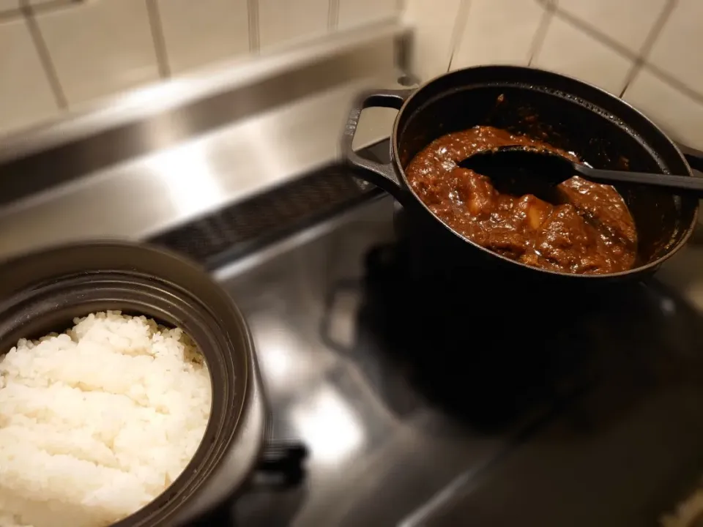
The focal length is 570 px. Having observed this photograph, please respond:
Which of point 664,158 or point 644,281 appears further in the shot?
point 644,281

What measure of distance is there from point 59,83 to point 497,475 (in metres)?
0.65

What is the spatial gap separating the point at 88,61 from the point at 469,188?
18.1 inches

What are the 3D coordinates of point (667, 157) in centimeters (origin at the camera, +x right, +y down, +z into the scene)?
(32, -11, 58)

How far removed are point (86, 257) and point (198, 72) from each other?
0.34 metres

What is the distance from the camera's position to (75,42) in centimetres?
63

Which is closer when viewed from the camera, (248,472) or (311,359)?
(248,472)

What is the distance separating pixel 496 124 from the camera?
0.68 metres

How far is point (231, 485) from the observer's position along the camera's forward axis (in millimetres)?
404

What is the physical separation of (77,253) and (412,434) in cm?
38

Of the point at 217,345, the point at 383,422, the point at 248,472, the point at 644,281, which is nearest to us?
the point at 248,472

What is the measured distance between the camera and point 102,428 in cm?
50

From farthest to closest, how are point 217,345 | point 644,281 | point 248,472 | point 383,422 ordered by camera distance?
point 644,281, point 383,422, point 217,345, point 248,472

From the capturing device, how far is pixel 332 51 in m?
0.83

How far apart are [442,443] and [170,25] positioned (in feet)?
1.88

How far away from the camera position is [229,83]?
77 centimetres

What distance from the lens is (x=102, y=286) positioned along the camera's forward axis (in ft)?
1.75

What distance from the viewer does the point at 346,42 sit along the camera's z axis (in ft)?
2.74

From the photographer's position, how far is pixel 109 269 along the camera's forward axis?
20.9 inches

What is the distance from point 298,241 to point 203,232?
121 mm

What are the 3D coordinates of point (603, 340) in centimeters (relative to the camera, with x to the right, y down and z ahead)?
(31, 9, 69)

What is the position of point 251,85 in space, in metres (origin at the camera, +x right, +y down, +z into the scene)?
(-0.14, -0.25, 0.79)
